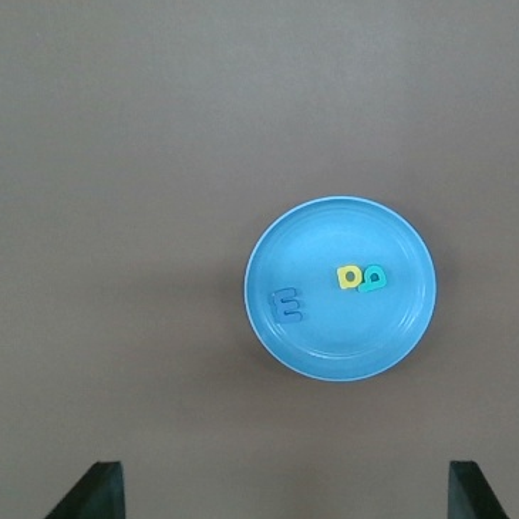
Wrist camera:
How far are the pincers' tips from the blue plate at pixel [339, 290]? I'd put it at 42.9cm.
